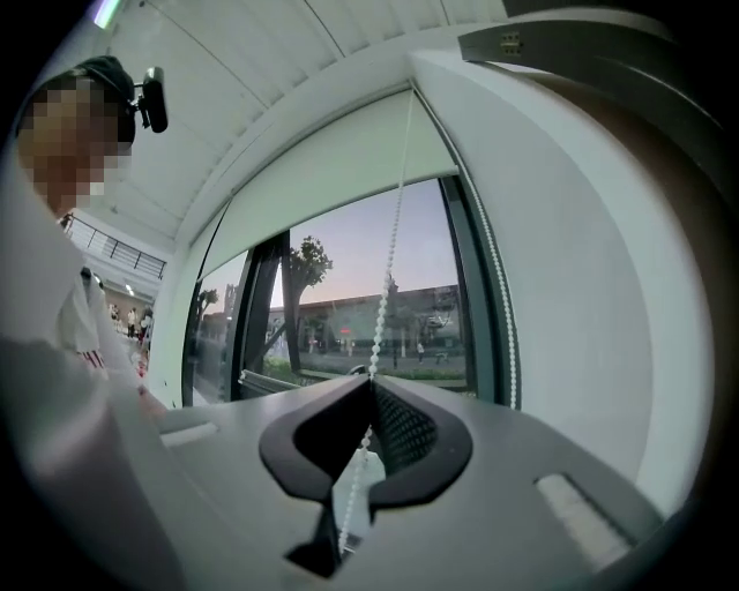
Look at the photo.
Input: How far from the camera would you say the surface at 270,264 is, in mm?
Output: 722 mm
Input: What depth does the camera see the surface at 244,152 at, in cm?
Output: 102.1 cm
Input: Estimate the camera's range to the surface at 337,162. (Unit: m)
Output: 0.594 m
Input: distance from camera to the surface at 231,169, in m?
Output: 1.119 m
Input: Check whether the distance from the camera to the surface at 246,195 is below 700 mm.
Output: No
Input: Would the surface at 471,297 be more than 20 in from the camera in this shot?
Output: No
